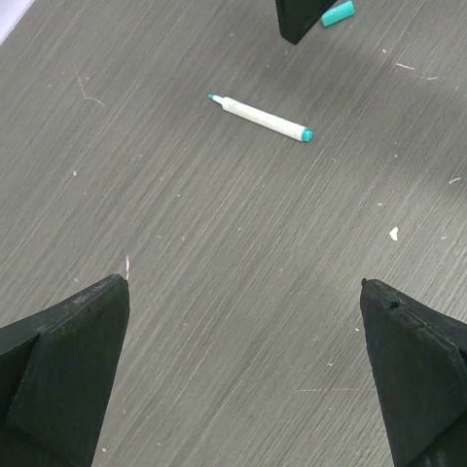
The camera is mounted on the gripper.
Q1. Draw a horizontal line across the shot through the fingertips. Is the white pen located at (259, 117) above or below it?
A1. Above.

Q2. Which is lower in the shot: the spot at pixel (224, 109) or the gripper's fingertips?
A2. The gripper's fingertips.

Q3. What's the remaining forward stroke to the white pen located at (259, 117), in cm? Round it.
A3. 25 cm.

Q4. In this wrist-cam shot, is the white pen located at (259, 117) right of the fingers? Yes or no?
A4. Yes.

